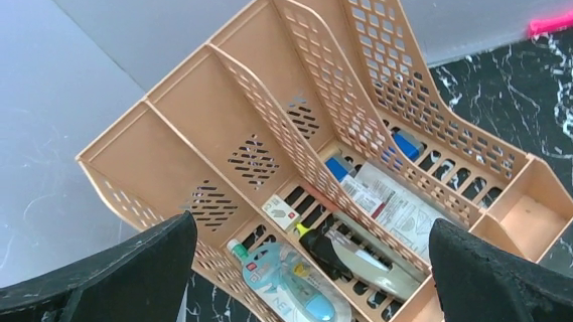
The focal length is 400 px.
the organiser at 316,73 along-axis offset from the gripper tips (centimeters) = 31
